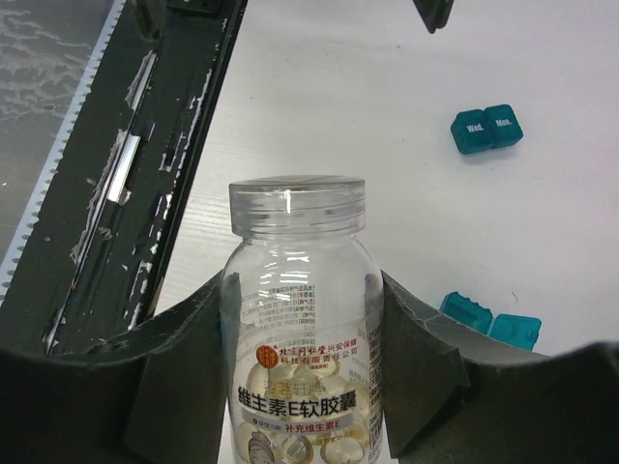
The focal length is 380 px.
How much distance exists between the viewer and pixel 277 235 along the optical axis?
96 millimetres

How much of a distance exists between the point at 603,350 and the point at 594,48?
0.522 meters

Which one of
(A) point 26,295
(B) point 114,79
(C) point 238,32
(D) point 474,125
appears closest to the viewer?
(A) point 26,295

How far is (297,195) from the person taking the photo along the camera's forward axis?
92mm

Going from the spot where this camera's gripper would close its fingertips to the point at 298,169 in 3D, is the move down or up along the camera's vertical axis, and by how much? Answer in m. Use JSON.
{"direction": "up", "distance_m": 0.078}

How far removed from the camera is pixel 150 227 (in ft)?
1.113

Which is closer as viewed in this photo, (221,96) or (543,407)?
(543,407)

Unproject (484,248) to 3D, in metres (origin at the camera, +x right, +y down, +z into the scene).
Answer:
(0.159, 0.014, 0.343)

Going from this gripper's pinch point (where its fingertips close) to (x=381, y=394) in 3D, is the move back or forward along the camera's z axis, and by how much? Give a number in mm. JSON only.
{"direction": "back", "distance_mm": 34}

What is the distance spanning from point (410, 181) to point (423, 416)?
11.93 inches

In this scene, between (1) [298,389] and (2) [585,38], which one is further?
(2) [585,38]

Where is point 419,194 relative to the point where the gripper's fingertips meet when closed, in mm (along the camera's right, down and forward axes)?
(106, -53, 208)

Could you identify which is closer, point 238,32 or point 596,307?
point 596,307

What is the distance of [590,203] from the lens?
359 millimetres

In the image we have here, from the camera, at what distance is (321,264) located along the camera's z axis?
97 mm

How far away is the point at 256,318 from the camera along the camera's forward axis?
0.315 ft

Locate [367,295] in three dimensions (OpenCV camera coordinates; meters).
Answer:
(0.016, 0.017, 0.104)

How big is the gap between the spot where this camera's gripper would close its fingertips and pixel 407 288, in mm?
204

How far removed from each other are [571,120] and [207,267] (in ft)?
1.290

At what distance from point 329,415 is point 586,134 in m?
0.425

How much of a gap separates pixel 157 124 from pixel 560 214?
0.399 meters

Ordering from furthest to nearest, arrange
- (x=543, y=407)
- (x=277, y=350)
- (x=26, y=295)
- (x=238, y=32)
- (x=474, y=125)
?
(x=238, y=32) > (x=474, y=125) > (x=26, y=295) > (x=277, y=350) > (x=543, y=407)

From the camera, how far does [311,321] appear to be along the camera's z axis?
95 mm

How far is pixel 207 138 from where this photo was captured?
369 mm

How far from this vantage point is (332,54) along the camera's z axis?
403 millimetres

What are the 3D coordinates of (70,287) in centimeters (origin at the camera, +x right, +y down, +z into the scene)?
(-20.4, 4.6, 31.8)
